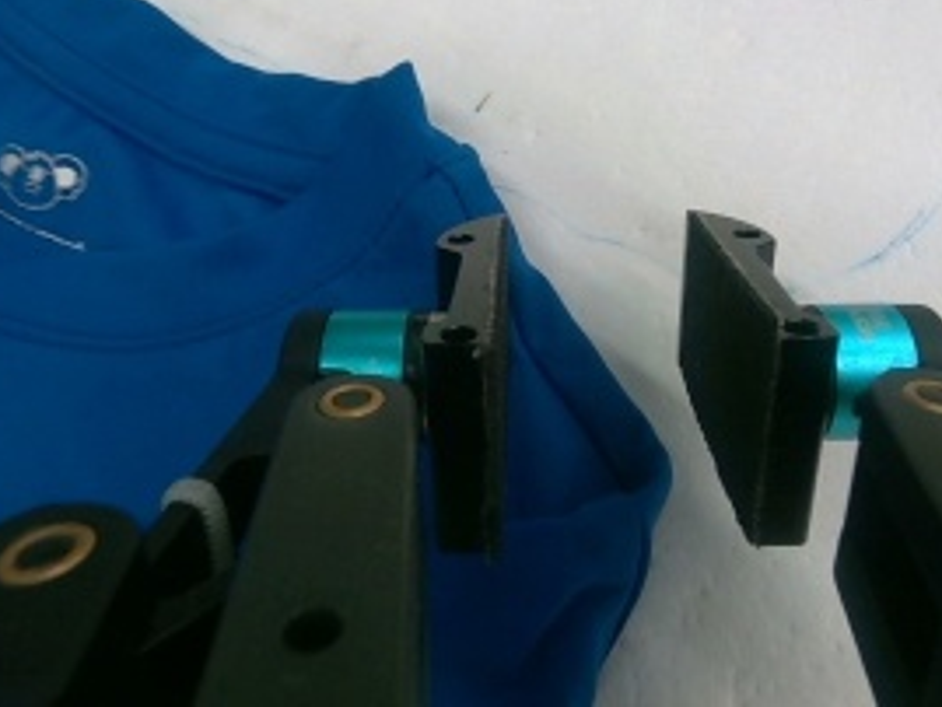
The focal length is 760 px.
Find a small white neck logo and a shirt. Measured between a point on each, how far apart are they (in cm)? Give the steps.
Small white neck logo: pixel (40, 176), depth ≈ 13.1 cm
Shirt: pixel (131, 323), depth ≈ 12.0 cm
Gap across the image ≈ 3.3 cm
Depth gap = 13.1 − 12.0 = 1.1 cm
Straight-line distance = √(gap across the image² + depth gap²) = √(3.3² + 1.1²) = 3.5 cm
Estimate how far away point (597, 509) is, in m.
0.105
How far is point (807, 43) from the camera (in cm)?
13.6
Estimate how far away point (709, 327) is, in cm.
9.2
